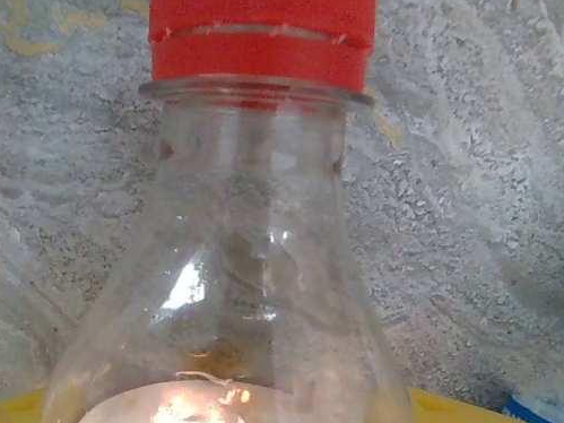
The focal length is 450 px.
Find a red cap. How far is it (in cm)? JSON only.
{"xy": [331, 5], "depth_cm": 6.2}
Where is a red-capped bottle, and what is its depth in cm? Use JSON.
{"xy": [226, 383], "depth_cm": 6.0}
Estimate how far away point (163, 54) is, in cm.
6.7
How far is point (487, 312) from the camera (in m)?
0.111
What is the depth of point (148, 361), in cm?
6.3
